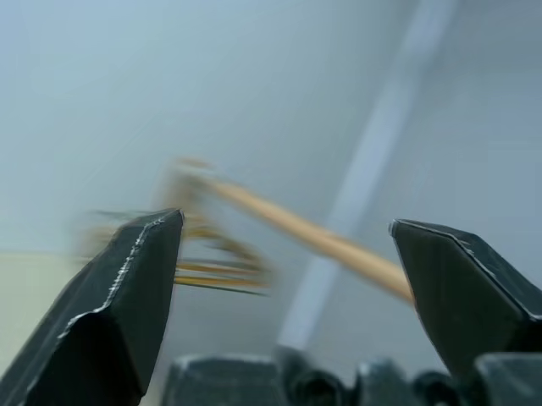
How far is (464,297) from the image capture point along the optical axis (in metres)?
0.071

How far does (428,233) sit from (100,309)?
7.6 centimetres

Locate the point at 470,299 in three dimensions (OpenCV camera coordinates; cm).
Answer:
(4.2, 2.1, 6.9)

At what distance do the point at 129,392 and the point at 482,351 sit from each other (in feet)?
0.237

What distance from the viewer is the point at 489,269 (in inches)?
2.58

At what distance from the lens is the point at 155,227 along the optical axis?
0.260 feet

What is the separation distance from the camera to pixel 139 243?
0.071m

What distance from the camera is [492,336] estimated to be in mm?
65

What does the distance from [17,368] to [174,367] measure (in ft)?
0.084

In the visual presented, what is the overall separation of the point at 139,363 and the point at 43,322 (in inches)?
0.75

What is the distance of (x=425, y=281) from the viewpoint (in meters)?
0.087

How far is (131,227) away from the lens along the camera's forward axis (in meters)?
0.079

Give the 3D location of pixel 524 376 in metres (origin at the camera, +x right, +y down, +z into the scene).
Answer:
(0.037, 0.026, 0.048)

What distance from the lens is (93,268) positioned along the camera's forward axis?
6.5 centimetres

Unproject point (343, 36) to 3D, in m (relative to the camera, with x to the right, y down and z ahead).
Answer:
(0.190, -0.411, 0.834)

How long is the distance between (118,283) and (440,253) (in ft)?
0.233

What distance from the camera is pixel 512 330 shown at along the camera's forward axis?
0.197 ft
